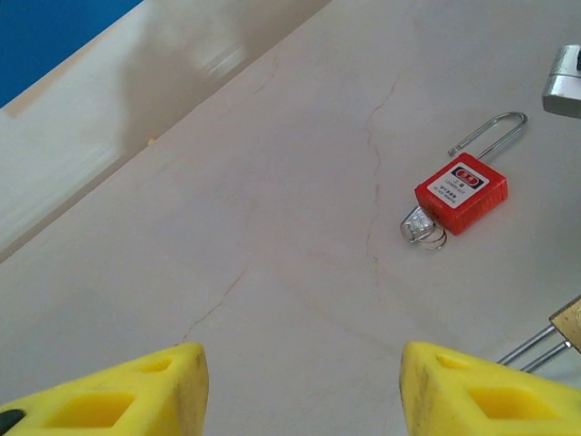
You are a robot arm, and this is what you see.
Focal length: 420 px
Query: How far does the spot at (x=440, y=184) lie from the point of view of this shot? Roughly is fine. Tell me briefly.
Result: 279 millimetres.
Query: Estimate how far from the lens the red padlock at (x=462, y=193) is. Roughly is fine. Tell me briefly.
Result: 268 millimetres from the camera.
Query: Would the spot at (x=548, y=200) be more than 200 millimetres from the camera in this shot? Return a boolean.
Result: true
Query: Compare the depth of the spot at (x=275, y=210) and the spot at (x=168, y=412); which is closer to the camera? Answer in a sentence.
Result: That would be the spot at (x=168, y=412).
